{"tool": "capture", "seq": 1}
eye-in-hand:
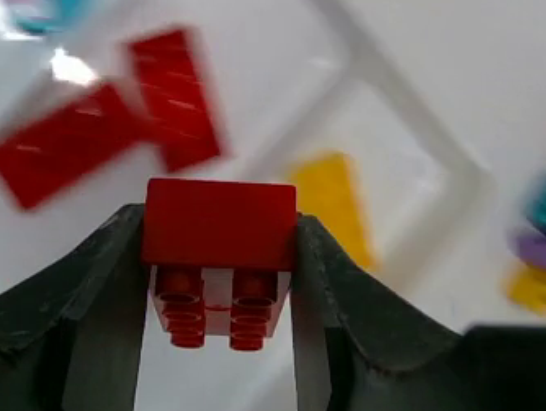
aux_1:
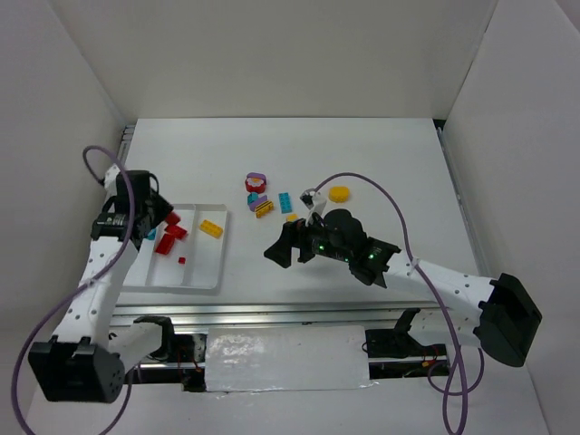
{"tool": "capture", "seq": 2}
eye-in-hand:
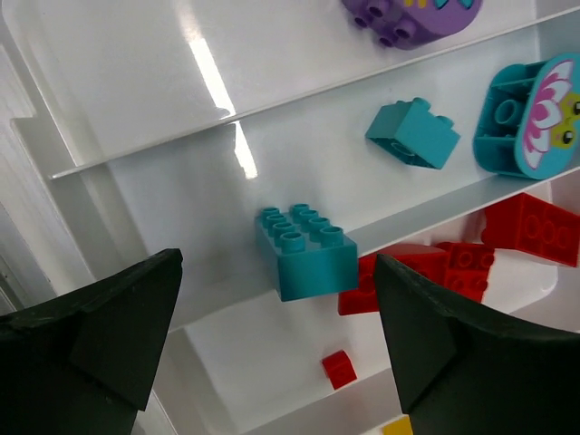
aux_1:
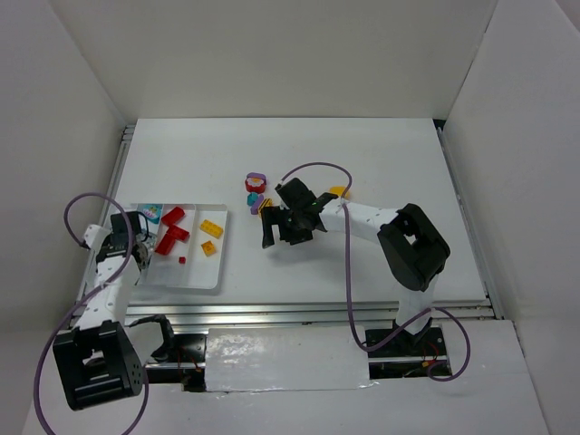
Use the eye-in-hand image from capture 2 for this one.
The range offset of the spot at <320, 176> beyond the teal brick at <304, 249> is 5.6 cm.
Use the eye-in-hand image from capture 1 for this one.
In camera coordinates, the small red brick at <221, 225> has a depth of 12.7 cm.
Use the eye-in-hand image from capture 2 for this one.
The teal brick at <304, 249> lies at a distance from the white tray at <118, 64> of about 11.8 cm.
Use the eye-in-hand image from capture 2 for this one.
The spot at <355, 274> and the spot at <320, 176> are 7.1 cm apart.
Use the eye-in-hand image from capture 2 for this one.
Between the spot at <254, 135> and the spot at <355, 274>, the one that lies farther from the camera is the spot at <254, 135>.
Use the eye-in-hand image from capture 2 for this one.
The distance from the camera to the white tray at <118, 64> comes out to 15.8 cm.
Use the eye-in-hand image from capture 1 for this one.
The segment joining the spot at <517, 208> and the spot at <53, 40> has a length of 29.7 cm.
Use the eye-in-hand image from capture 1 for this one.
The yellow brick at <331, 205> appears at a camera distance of 33.6 cm.
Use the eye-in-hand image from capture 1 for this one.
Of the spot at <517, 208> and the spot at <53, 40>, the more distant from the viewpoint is the spot at <517, 208>.
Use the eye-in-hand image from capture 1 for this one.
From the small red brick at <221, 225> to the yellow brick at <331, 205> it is 21.3 cm.
